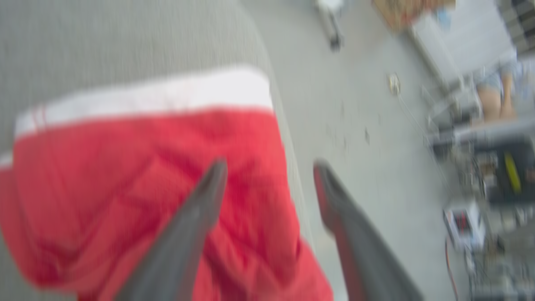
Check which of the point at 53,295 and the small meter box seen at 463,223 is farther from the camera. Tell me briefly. Probably the small meter box seen at 463,223.
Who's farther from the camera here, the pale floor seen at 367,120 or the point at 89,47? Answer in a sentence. The pale floor seen at 367,120, it's more distant.
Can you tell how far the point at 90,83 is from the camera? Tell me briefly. Roughly 153 mm.
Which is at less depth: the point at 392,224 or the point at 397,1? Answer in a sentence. The closer one is the point at 392,224.
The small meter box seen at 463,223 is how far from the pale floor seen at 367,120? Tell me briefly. Around 995 mm, point to point.
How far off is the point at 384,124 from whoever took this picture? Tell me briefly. 1394 mm or so.
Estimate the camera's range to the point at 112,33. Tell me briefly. Roughly 176 mm from the viewpoint.
